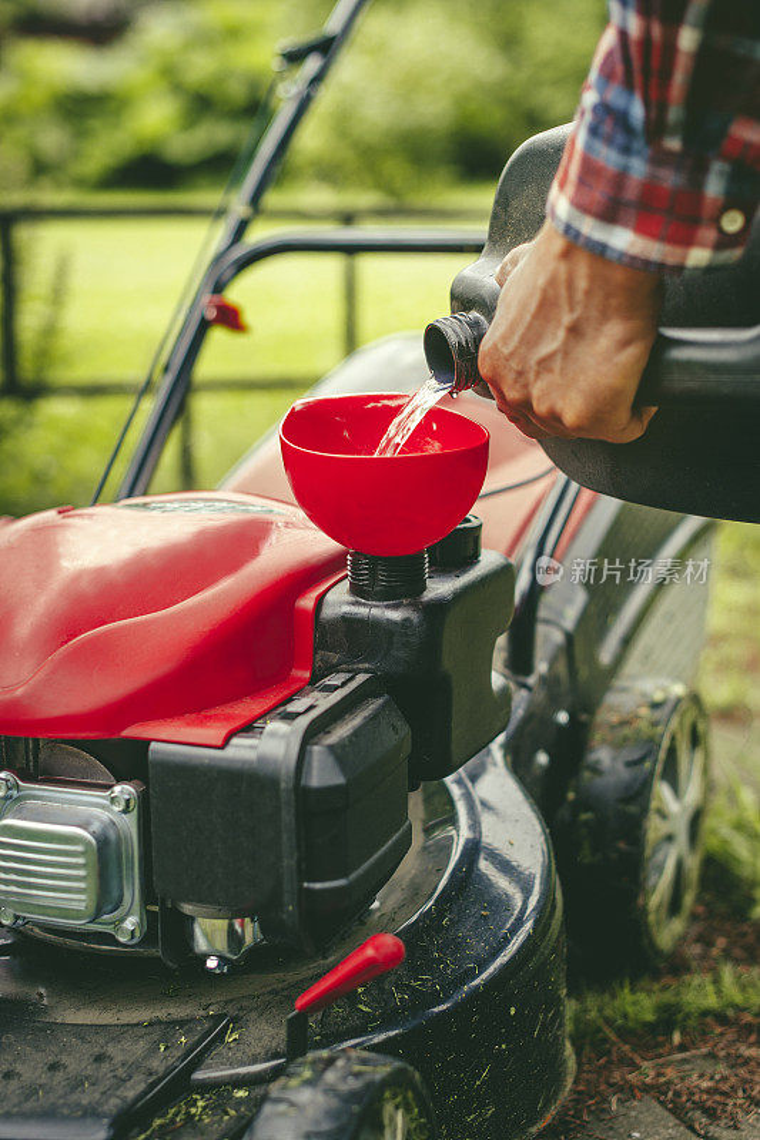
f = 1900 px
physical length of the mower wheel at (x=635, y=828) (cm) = 23.3
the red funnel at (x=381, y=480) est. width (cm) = 11.2
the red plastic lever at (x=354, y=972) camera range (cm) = 105.8
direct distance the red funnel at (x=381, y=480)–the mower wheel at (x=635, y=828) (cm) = 53.4
